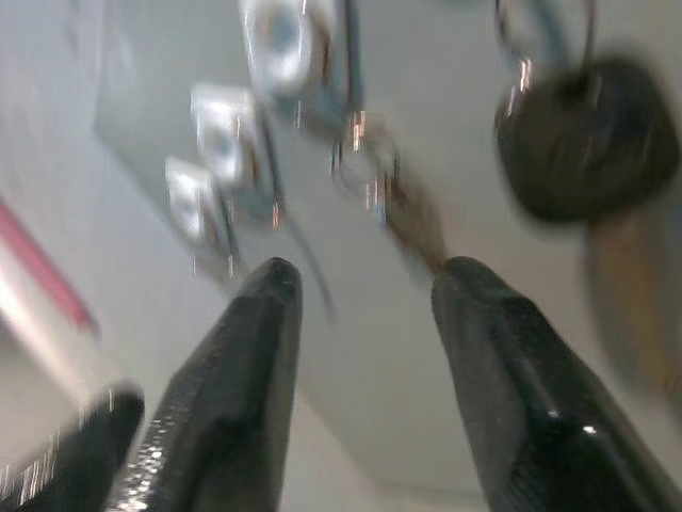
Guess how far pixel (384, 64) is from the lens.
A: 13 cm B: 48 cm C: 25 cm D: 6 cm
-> A
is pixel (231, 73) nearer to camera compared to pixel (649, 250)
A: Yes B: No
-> B
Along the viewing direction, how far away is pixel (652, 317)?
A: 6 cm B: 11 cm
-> B
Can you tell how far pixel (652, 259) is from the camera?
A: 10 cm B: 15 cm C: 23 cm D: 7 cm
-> A
